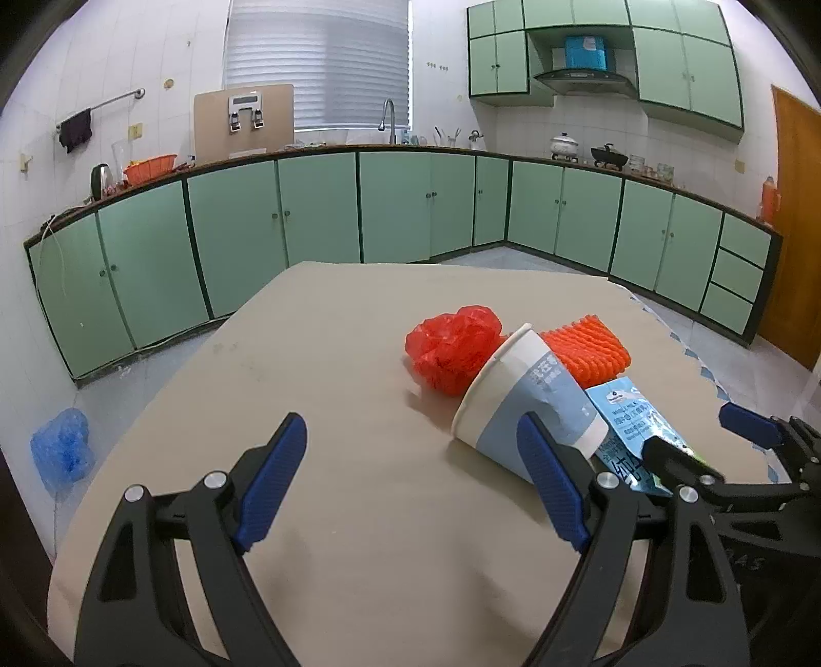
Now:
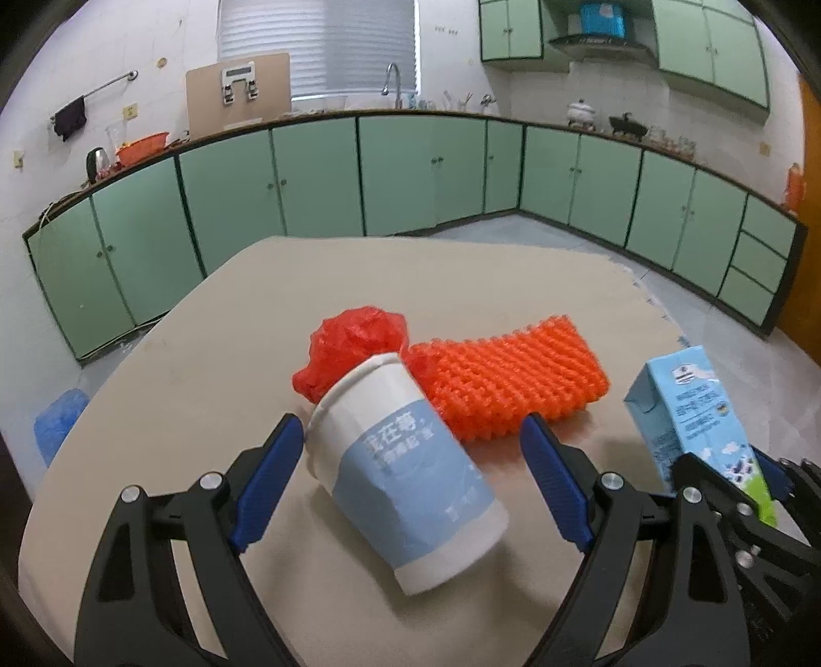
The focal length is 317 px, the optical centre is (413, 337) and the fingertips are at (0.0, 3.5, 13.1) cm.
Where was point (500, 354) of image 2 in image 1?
[559, 341]
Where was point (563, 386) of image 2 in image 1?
[605, 357]
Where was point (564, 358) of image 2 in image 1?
[600, 341]
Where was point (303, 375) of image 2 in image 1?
[429, 356]
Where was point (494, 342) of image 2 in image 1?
[553, 334]
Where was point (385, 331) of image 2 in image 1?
[494, 322]
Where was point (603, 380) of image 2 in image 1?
[627, 355]
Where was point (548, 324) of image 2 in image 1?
[585, 321]
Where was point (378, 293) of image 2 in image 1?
[418, 310]
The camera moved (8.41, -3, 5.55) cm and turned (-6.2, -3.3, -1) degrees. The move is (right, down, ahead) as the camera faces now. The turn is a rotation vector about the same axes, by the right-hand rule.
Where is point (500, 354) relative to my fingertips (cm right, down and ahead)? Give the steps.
In image 1: (559, 341)
Lens distortion: too large to triangulate
Estimated depth ≈ 17.6 cm
Right of the camera = (x - centre x) * depth / focal length = (500 - 413) * 17.6 / 317 = 4.8 cm
Down from the camera = (y - centre y) * depth / focal length = (354 - 337) * 17.6 / 317 = 0.9 cm
From the fingertips = (right, down, depth) - fingertips = (4.8, 0.9, 17.6) - (0.0, 3.5, 13.1) = (4.8, -2.6, 4.5) cm
Would the fingertips close on that exact spot? no
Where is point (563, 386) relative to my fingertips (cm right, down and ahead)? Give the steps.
In image 1: (605, 357)
Lens distortion: too large to triangulate
Estimated depth ≈ 15.6 cm
Right of the camera ≈ 8.1 cm
Down from the camera ≈ 2.6 cm
From the fingertips = (right, down, depth) - fingertips = (8.1, 2.6, 15.6) - (0.0, 3.5, 13.1) = (8.1, -0.9, 2.5) cm
Would the fingertips close on that exact spot? no
